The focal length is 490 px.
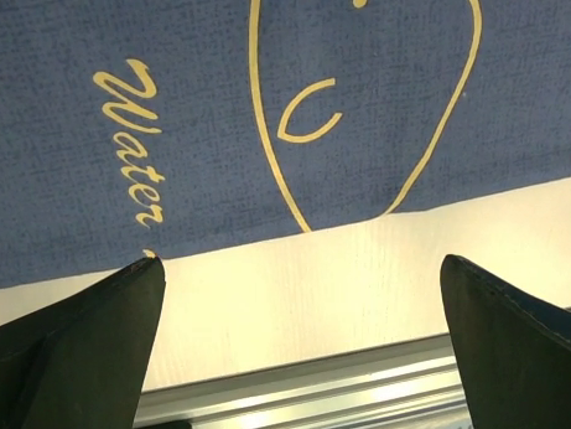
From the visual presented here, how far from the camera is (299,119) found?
0.787 ft

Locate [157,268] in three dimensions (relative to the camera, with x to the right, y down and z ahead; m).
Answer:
(-0.038, 0.016, 0.146)

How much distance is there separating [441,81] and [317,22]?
7.3 cm

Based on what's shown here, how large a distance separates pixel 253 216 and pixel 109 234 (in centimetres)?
7.6

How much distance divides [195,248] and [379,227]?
109mm

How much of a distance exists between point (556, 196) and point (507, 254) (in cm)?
5.1

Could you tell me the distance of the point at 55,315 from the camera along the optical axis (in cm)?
9.7

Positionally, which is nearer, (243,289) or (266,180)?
(266,180)

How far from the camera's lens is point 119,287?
11.6 centimetres

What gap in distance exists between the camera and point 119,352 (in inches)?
4.55

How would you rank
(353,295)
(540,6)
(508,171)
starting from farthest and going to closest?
1. (353,295)
2. (508,171)
3. (540,6)

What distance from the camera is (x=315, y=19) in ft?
0.694

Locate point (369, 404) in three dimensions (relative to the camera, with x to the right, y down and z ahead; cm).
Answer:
(6.9, 15.6, 39.8)

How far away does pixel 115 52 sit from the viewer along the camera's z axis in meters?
0.204

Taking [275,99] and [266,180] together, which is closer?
[275,99]

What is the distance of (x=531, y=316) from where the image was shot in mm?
93

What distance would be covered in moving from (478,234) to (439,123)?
9.5 centimetres

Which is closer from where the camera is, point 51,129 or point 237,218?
point 51,129

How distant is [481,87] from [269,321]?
191 millimetres

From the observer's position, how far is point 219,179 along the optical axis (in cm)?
25.1

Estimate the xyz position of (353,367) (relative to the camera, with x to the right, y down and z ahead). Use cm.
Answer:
(5.2, 11.6, 36.8)

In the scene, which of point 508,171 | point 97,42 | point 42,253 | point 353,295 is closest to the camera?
point 97,42

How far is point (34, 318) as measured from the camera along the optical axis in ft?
0.320
